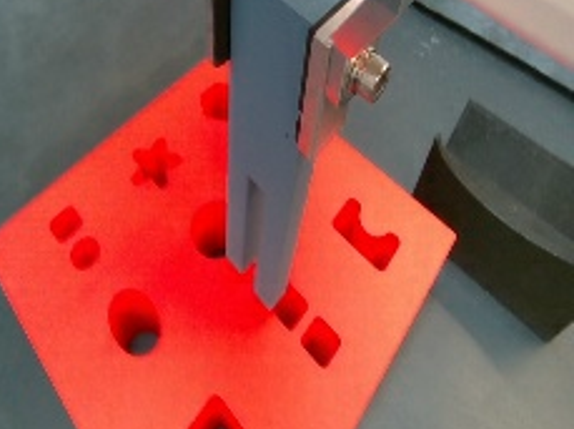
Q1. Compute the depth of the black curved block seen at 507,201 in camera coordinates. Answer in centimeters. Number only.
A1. 33.5

